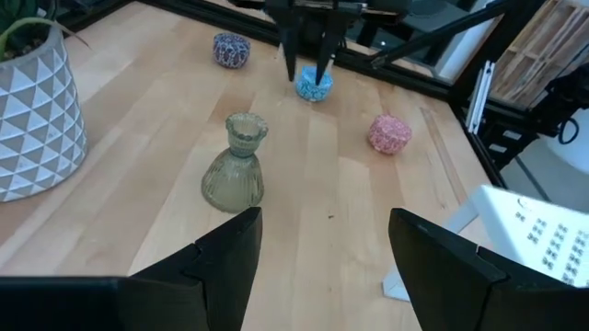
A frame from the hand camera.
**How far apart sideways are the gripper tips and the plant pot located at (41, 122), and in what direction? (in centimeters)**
I'd say 21.3 centimeters to the left.

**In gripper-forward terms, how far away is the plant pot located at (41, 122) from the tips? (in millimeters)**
Still 135 millimeters.

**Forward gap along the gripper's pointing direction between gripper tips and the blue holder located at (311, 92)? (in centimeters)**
42.5 centimeters forward.

